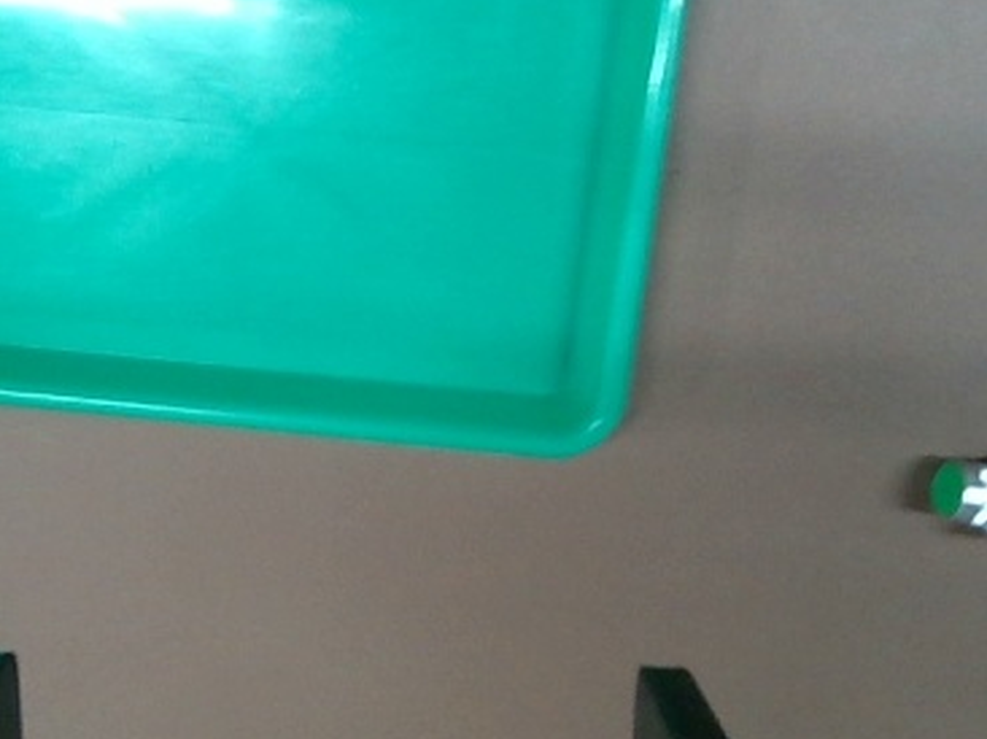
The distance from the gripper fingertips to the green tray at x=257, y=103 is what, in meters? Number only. 0.322
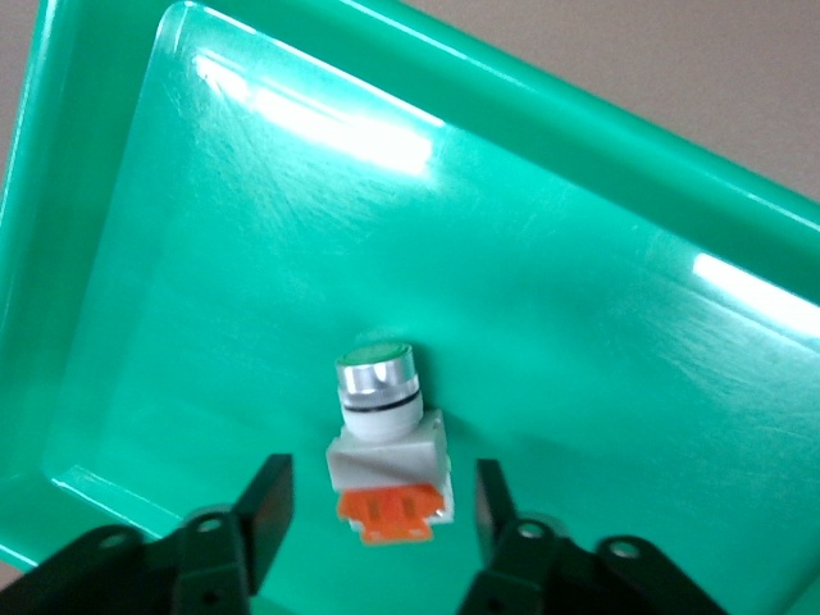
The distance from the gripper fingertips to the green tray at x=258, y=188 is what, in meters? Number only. 0.116
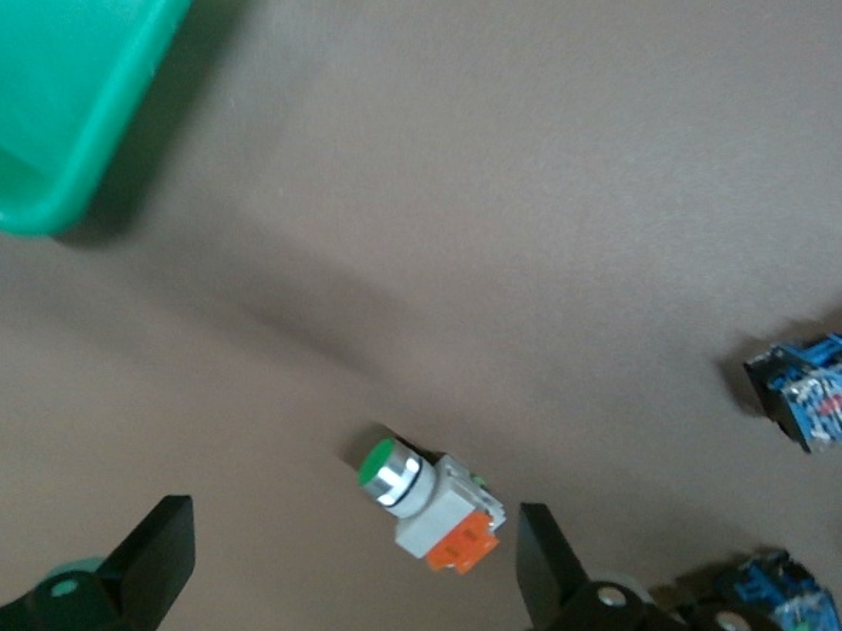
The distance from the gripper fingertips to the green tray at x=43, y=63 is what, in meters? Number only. 0.207
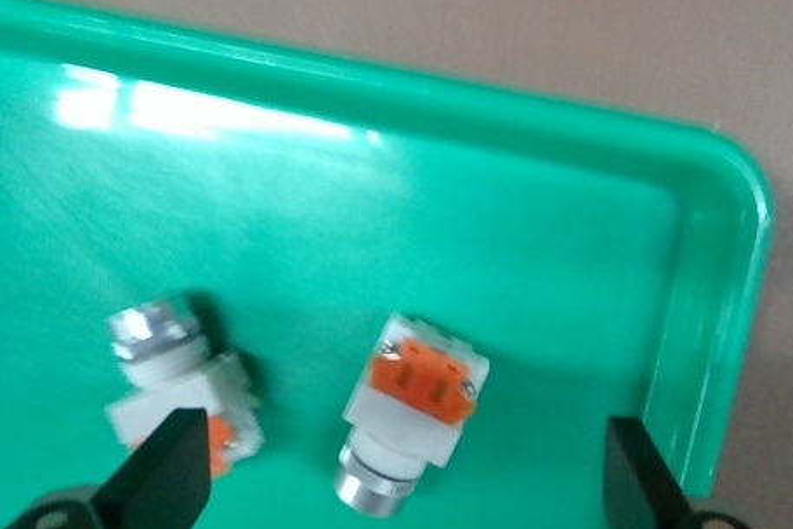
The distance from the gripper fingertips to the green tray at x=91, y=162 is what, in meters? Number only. 0.170
